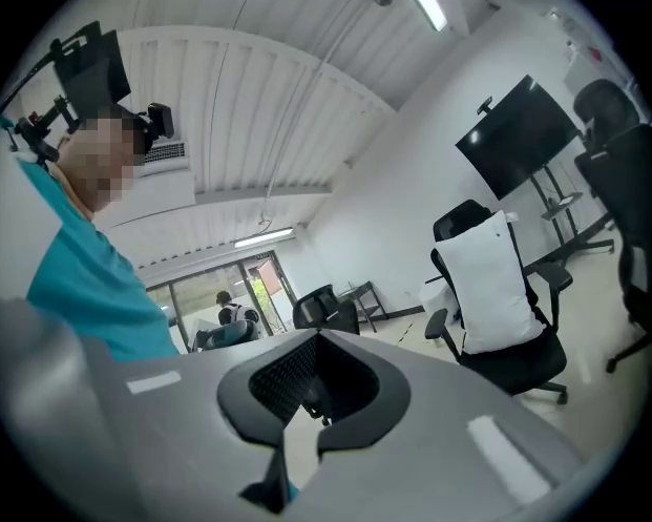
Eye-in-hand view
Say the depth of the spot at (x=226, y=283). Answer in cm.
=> 316.6 cm
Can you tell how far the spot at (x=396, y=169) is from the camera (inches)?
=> 77.7 in
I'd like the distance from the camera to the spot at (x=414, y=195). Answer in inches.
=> 75.3 in
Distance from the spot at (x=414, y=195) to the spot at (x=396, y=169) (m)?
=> 0.466 m
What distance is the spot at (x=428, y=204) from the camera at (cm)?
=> 180.4 cm
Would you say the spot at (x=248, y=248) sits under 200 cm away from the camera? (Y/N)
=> N
